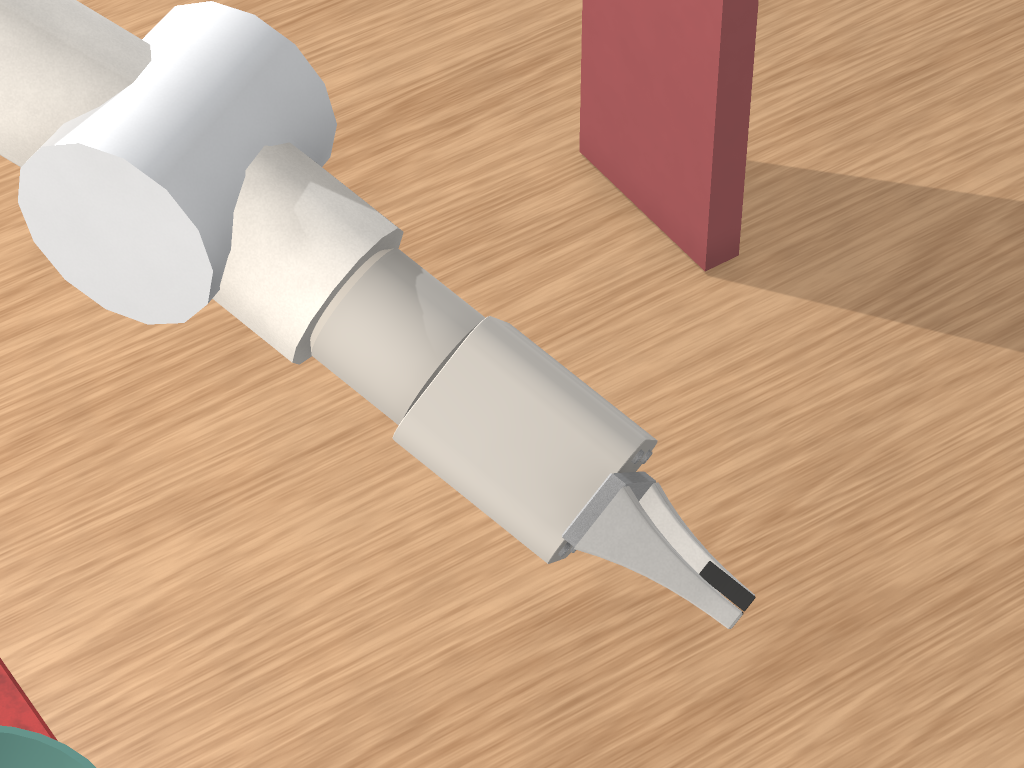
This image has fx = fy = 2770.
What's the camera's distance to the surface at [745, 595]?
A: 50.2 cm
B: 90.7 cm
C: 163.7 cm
B
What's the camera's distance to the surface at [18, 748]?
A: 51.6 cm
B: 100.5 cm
B
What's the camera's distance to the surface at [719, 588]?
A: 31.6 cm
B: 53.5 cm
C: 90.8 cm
C
